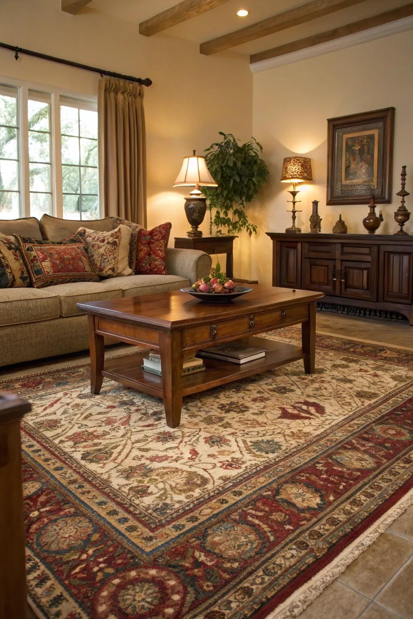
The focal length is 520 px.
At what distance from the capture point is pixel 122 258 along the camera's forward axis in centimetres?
421

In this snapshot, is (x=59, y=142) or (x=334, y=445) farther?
(x=59, y=142)

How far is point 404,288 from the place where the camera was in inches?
185

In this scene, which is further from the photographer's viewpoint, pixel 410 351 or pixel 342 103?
pixel 342 103

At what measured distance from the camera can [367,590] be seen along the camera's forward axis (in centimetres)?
132

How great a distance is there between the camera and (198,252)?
445 cm

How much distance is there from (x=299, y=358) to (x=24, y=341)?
1.69 m

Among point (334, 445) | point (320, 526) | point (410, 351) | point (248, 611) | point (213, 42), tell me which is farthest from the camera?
point (213, 42)

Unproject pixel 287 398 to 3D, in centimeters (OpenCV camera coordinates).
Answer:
(43, 47, 275)

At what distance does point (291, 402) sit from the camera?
2.68m

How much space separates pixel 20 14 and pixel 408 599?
191 inches

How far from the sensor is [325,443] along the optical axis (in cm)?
219

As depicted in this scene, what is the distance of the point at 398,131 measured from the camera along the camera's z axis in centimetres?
513

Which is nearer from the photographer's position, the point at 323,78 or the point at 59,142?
the point at 59,142

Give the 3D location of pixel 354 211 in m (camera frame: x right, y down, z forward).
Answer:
(1.59, -1.06, 5.57)

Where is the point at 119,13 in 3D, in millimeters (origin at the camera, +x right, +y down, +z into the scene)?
(-829, -2826, 4934)

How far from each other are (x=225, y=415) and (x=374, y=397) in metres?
0.84

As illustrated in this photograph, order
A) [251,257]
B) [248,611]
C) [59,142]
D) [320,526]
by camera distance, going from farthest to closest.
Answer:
[251,257], [59,142], [320,526], [248,611]

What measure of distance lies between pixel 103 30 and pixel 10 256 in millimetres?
2745

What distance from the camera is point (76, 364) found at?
3.43m

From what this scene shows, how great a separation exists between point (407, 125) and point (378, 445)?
3943 millimetres

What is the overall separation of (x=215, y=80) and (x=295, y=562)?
5.75m

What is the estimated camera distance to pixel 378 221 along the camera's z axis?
16.8 feet
